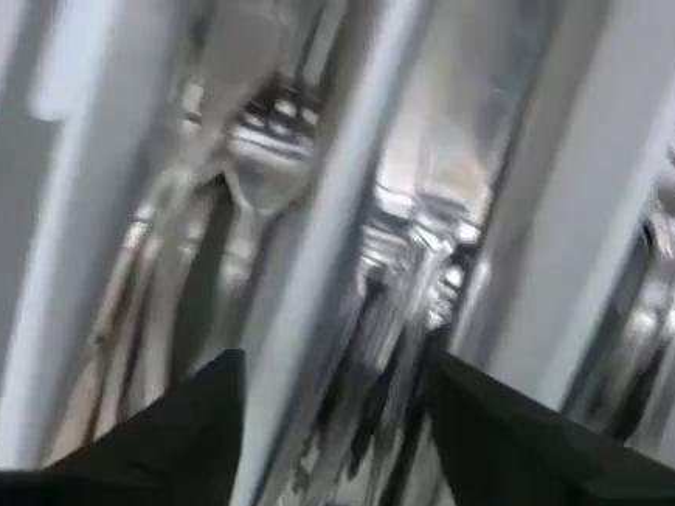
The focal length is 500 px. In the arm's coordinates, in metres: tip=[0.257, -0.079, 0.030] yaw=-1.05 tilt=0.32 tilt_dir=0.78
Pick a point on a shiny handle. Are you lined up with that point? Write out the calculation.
Shiny handle: pixel (379, 329)
Going straight down, the gripper lands at: (338, 348)
Offset right in the image ≈ 0.011 m
Offset up in the image ≈ 0.004 m
Image right, in the arm's axes = (cos(yaw), sin(yaw)) = (cos(-1.05), sin(-1.05)) = (0.498, -0.867)
Image up, in the arm's axes = (-sin(yaw), cos(yaw)) = (0.867, 0.498)
Move = offset right × image right + offset up × image up = 0.011 × (0.498, -0.867) + 0.004 × (0.867, 0.498) = (0.009, -0.008) m
New position = tip + move = (0.257, -0.079) + (0.009, -0.008) = (0.266, -0.087) m
Length of the move = √(0.009² + (-0.008)²) = 0.012 m
Lined up (within 0.02 m)? 0.012 < 0.02, so yes
